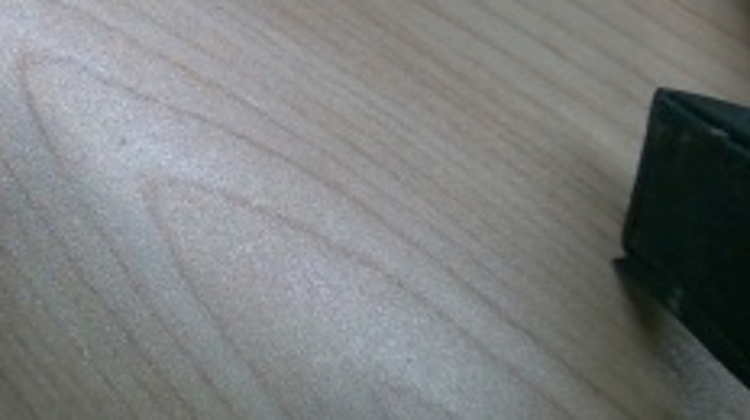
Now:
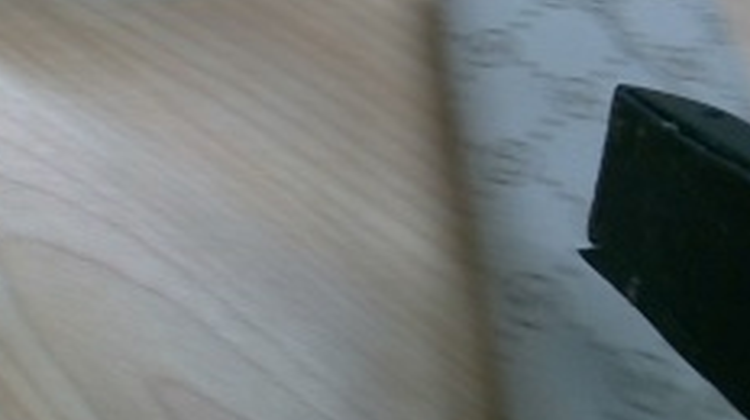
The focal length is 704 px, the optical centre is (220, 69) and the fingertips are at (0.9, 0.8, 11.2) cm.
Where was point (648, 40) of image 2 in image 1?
out of view
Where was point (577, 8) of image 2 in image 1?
out of view
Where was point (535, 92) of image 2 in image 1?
out of view
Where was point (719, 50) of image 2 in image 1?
out of view
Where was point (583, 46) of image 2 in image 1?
out of view
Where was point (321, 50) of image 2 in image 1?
out of view
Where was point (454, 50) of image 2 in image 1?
out of view
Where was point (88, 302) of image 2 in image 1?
[272, 269]
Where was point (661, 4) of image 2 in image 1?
out of view
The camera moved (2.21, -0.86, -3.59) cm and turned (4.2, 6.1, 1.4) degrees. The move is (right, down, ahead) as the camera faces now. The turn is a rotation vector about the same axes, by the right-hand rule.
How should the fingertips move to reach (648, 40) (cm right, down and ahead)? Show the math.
Match in image 1: out of view, so can't triangulate
Depth by eye ≈ 14.6 cm
Right of the camera = (x − centre x) × depth ÷ focal length = (648 − 220) × 14.6 ÷ 704 = 8.9 cm
Down from the camera = (y − centre y) × depth ÷ focal length = (40 − 69) × 14.6 ÷ 704 = -0.6 cm
From the fingertips = (right, down, depth) − fingertips = (8.9, -0.6, 14.6) − (0.9, 0.8, 11.2) = (8.0, -1.4, 3.4) cm
Between the fingers? no
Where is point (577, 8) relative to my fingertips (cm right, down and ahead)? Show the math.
Match in image 1: out of view, so can't triangulate
Depth by eye ≈ 14.0 cm
Right of the camera = (x − centre x) × depth ÷ focal length = (577 − 220) × 14.0 ÷ 704 = 7.1 cm
Down from the camera = (y − centre y) × depth ÷ focal length = (8 − 69) × 14.0 ÷ 704 = -1.2 cm
From the fingertips = (right, down, depth) − fingertips = (7.1, -1.2, 14.0) − (0.9, 0.8, 11.2) = (6.2, -2.0, 2.8) cm
Between the fingers? no
